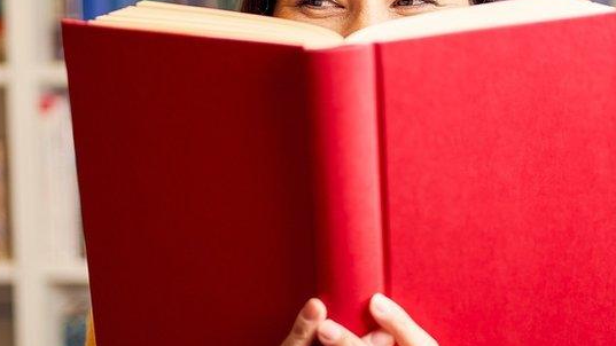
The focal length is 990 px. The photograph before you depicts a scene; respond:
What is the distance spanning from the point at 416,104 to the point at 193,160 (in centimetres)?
17

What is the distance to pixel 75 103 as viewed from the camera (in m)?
0.77

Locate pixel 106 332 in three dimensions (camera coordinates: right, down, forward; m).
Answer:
(-0.16, 0.13, 0.82)

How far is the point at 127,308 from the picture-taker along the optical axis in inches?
31.6

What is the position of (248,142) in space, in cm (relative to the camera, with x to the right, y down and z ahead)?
(-4, -2, 72)

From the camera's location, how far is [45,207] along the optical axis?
6.54 feet

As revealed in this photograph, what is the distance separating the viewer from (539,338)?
2.51ft

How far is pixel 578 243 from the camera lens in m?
0.75

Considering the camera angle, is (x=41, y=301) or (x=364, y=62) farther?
(x=41, y=301)

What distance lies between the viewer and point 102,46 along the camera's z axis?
0.74 meters

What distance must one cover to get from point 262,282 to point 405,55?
0.67 ft

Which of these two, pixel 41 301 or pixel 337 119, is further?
pixel 41 301

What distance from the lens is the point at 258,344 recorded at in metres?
0.78

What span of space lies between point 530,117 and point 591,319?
17 cm

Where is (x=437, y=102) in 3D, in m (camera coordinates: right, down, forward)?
(0.09, -0.05, 0.70)

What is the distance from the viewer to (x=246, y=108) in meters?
0.71

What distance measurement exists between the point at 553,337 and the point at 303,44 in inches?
11.8

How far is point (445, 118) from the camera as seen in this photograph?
0.71 metres

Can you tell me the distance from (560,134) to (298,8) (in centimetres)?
33

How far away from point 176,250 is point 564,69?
0.32m
